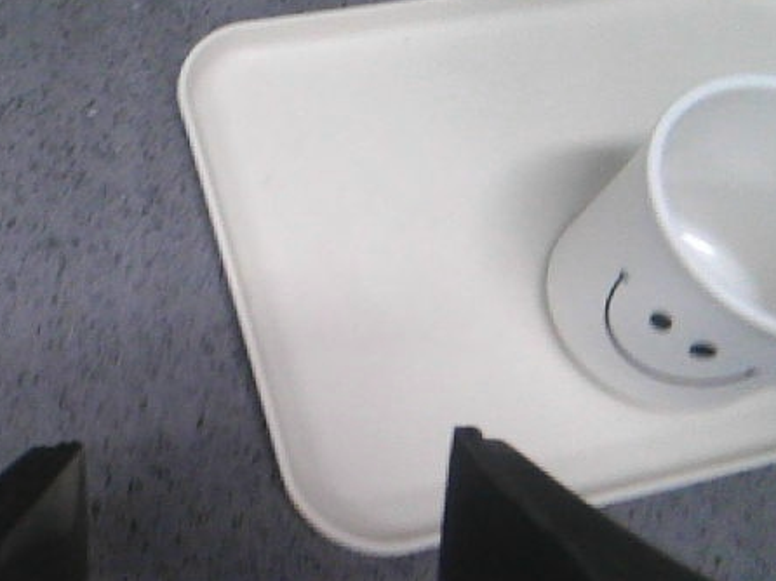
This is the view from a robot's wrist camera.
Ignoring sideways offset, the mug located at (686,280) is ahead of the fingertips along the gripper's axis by 12.4 cm.
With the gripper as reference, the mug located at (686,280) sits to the right.
